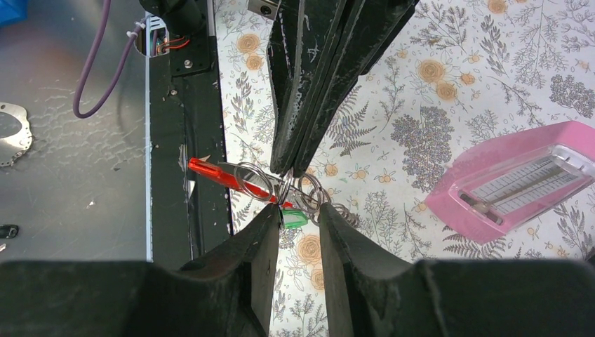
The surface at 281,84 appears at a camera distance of 154 mm.
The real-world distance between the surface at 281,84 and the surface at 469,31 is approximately 466 mm.
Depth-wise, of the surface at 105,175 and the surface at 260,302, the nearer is the surface at 260,302.
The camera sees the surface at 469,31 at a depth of 480 mm.
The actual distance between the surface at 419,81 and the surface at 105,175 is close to 518 mm.
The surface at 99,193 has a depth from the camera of 477 mm.
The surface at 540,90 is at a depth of 442 mm.
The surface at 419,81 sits 467 mm from the camera.
